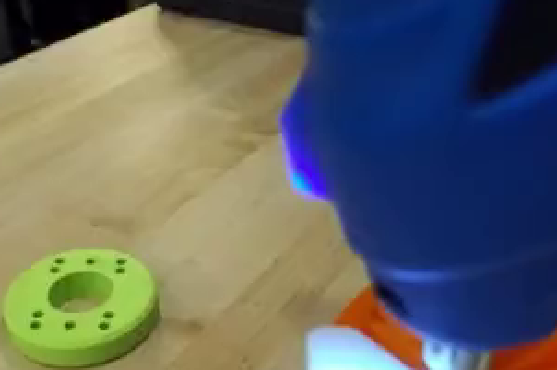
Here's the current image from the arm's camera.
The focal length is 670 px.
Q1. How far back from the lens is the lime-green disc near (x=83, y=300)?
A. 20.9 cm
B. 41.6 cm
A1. B. 41.6 cm

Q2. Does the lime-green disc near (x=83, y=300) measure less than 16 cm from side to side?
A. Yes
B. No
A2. A. Yes

